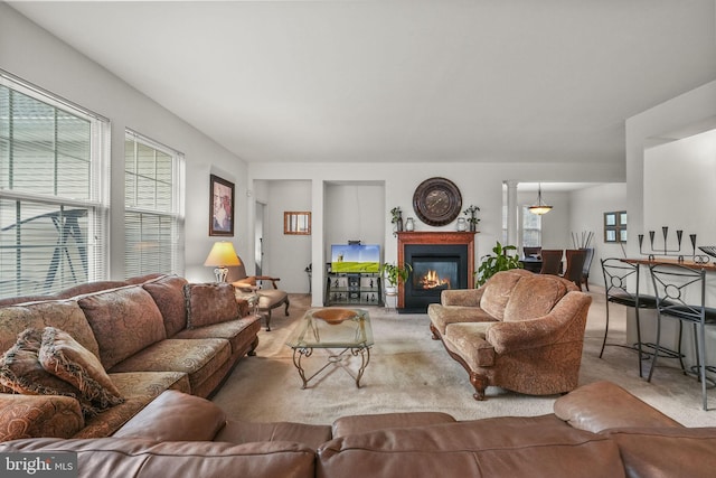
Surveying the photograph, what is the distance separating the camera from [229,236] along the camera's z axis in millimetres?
4875

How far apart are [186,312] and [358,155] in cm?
339

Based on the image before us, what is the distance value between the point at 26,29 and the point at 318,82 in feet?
6.12

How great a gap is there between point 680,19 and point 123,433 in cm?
341

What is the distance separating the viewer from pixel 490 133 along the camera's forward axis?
405cm

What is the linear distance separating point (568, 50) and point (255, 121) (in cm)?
301

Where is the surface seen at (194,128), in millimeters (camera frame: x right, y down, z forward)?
(-2019, -1364, 3906)

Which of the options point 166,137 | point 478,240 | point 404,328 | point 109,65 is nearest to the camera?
point 109,65

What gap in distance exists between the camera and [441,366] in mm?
3043

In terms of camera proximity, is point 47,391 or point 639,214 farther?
point 639,214

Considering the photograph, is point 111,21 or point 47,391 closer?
point 47,391

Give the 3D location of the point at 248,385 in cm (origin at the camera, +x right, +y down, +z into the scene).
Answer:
(-91, 123, 266)

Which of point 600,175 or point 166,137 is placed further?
point 600,175

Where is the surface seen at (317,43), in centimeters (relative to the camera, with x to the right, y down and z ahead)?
(-28, -133, 215)

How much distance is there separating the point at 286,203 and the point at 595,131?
17.5 ft

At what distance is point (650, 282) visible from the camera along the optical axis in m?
3.30

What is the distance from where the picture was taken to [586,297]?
2477 mm

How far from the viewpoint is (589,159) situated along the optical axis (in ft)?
17.6

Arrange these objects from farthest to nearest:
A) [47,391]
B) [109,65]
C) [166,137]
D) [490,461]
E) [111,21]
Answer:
[166,137] → [109,65] → [111,21] → [47,391] → [490,461]

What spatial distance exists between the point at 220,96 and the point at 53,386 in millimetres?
2587

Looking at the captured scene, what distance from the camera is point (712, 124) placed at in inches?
116

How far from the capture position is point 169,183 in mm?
3576

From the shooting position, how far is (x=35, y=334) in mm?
1503
